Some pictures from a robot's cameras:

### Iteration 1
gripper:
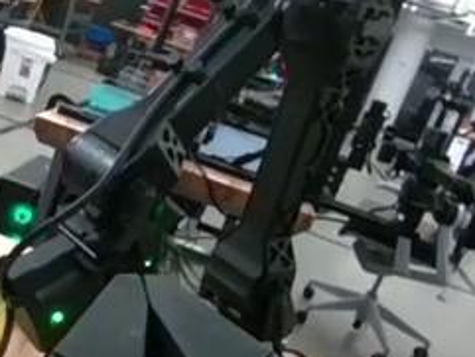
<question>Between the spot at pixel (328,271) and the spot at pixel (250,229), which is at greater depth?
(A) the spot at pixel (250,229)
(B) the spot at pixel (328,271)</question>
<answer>B</answer>

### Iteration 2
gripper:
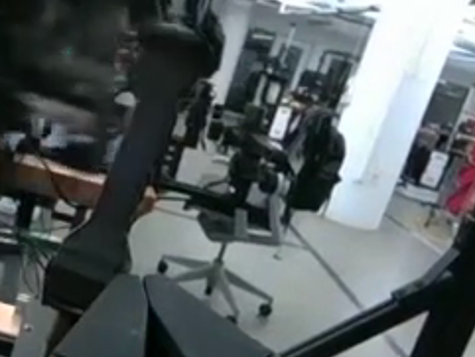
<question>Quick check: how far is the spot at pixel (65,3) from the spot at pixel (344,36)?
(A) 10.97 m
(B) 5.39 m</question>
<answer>B</answer>
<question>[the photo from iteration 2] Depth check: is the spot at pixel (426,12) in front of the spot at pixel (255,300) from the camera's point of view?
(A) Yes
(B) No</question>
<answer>B</answer>
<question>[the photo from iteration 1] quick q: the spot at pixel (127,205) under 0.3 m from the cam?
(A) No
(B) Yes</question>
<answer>A</answer>
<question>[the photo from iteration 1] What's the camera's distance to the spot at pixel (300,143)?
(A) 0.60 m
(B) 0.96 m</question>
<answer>A</answer>
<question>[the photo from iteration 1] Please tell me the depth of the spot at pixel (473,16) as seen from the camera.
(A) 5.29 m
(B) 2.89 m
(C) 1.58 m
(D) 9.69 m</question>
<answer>A</answer>
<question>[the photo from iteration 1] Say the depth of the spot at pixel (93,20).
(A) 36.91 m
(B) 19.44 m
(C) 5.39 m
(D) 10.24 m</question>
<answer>C</answer>
